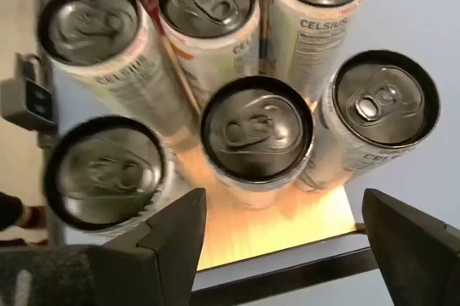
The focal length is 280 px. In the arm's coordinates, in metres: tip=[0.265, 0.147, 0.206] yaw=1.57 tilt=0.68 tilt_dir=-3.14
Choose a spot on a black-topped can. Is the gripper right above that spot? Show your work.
Black-topped can: at (110, 175)
Going straight down, the gripper lands at: (274, 227)
Offset right in the picture: about -0.078 m
Offset up in the picture: about 0.013 m
Picture right, in the arm's axes = (cos(yaw), sin(yaw)) = (cos(1.57), sin(1.57)) = (0.001, 1.000)
Picture up, in the arm's axes = (-sin(yaw), cos(yaw)) = (-1.000, 0.001)
Move = offset right * picture right + offset up * picture up = -0.078 * (0.001, 1.000) + 0.013 * (-1.000, 0.001) = (-0.013, -0.078) m
New position = tip + move = (0.265, 0.147) + (-0.013, -0.078) = (0.252, 0.069) m
Distance to move = sqrt((-0.013)^2 + (-0.078)^2) = 0.079 m
Lined up (within 0.02 m)? 0.079 >= 0.02, so no
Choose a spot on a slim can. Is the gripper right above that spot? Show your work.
Slim can: at (210, 25)
Going straight down, the gripper lands at: (274, 227)
Offset right in the picture: about -0.038 m
Offset up in the picture: about 0.094 m
Picture right, in the arm's axes = (cos(yaw), sin(yaw)) = (cos(1.57), sin(1.57)) = (0.001, 1.000)
Picture up, in the arm's axes = (-sin(yaw), cos(yaw)) = (-1.000, 0.001)
Move = offset right * picture right + offset up * picture up = -0.038 * (0.001, 1.000) + 0.094 * (-1.000, 0.001) = (-0.094, -0.038) m
New position = tip + move = (0.265, 0.147) + (-0.094, -0.038) = (0.171, 0.109) m
Distance to move = sqrt((-0.094)^2 + (-0.038)^2) = 0.101 m
Lined up (within 0.02 m)? 0.101 >= 0.02, so no
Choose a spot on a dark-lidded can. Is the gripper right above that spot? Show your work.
Dark-lidded can: at (376, 113)
Going straight down, the gripper lands at: (274, 227)
Offset right in the picture: about 0.045 m
Offset up in the picture: about 0.044 m
Picture right, in the arm's axes = (cos(yaw), sin(yaw)) = (cos(1.57), sin(1.57)) = (0.001, 1.000)
Picture up, in the arm's axes = (-sin(yaw), cos(yaw)) = (-1.000, 0.001)
Move = offset right * picture right + offset up * picture up = 0.045 * (0.001, 1.000) + 0.044 * (-1.000, 0.001) = (-0.044, 0.045) m
New position = tip + move = (0.265, 0.147) + (-0.044, 0.045) = (0.221, 0.192) m
Distance to move = sqrt((-0.044)^2 + 0.045^2) = 0.063 m
Lined up (within 0.02 m)? 0.063 >= 0.02, so no
